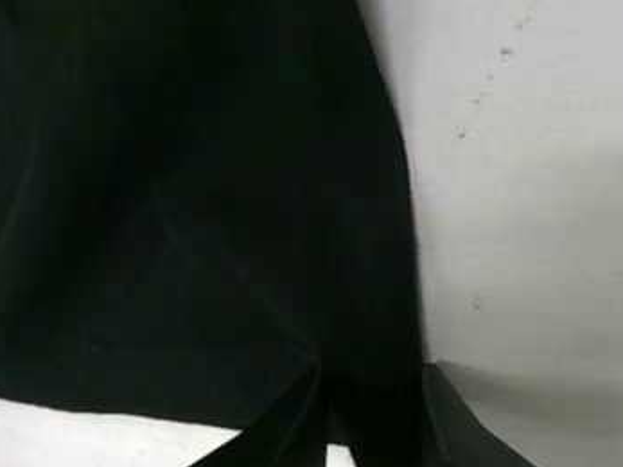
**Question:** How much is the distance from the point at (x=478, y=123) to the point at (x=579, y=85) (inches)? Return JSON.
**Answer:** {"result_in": 0.8}

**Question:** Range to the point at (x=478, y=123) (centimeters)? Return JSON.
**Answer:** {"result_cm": 12.9}

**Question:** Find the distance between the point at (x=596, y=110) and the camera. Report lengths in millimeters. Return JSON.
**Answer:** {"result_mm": 114}

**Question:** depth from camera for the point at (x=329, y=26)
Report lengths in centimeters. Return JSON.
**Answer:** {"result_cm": 14.0}

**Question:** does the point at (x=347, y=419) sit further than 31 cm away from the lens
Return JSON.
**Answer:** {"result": false}

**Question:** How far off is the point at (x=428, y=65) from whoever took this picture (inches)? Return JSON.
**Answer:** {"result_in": 5.3}

